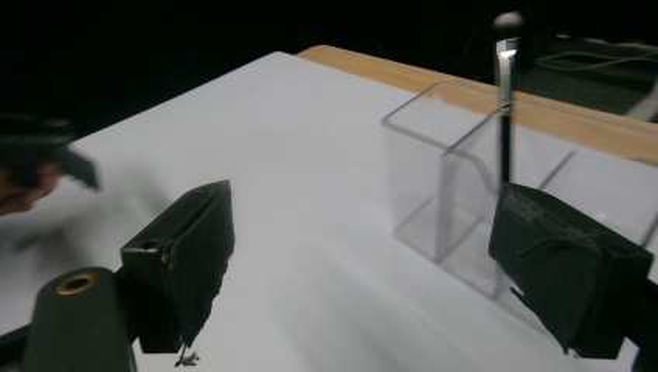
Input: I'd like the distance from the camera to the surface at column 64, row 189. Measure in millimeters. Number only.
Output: 392
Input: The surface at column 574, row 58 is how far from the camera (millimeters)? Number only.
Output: 1662
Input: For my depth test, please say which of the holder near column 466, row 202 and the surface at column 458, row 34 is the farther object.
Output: surface at column 458, row 34
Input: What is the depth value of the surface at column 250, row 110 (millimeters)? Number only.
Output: 458
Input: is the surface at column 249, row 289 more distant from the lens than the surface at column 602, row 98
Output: No.
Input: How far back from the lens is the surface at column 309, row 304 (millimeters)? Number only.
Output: 228
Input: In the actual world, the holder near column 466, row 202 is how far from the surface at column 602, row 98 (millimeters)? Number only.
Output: 1648
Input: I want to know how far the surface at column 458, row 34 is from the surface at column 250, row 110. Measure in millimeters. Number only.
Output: 1220
